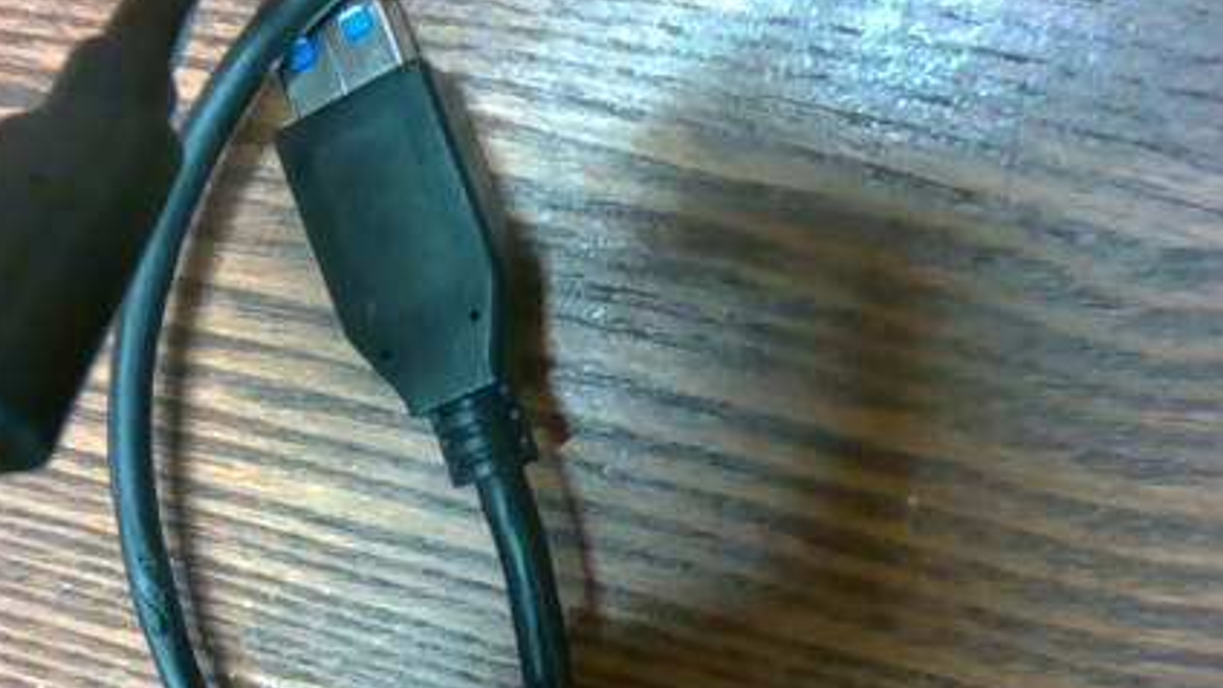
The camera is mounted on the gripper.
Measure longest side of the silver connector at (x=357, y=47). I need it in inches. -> 0.5 in
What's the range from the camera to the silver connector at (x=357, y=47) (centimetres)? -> 8.4 cm
